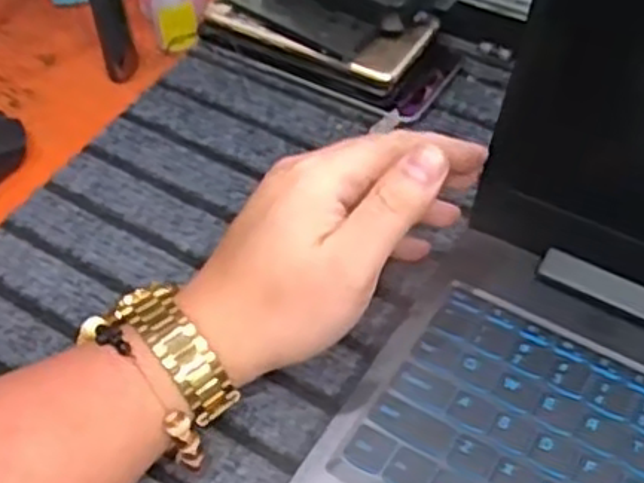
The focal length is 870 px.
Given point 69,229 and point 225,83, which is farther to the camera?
point 225,83

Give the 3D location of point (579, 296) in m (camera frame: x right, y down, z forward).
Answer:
(0.124, 0.027, 0.432)

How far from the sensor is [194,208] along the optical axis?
0.492m

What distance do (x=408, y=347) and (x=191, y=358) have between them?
106 millimetres

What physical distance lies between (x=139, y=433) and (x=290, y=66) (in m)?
0.288

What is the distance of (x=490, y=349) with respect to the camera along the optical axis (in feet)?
1.339

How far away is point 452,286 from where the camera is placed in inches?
16.95

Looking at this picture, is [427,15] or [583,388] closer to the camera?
[583,388]

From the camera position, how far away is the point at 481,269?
17.30 inches

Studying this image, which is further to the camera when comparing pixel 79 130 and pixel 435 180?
pixel 79 130

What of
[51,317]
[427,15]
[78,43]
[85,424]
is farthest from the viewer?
[78,43]

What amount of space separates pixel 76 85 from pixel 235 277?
27.5 centimetres

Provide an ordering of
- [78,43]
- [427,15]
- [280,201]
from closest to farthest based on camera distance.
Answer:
[280,201] → [427,15] → [78,43]

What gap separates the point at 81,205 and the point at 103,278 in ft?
0.179

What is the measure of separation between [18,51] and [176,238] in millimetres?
228

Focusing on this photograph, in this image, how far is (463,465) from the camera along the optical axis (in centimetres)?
37.3

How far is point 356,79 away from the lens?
0.536 m

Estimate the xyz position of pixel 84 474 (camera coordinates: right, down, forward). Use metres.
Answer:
(-0.094, 0.093, 0.337)

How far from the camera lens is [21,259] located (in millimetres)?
469

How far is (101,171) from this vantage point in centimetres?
51.1

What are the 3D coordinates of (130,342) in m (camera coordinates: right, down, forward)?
(-0.081, 0.043, 0.362)

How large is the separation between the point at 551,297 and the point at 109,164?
26.4cm

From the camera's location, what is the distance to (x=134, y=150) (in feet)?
1.720
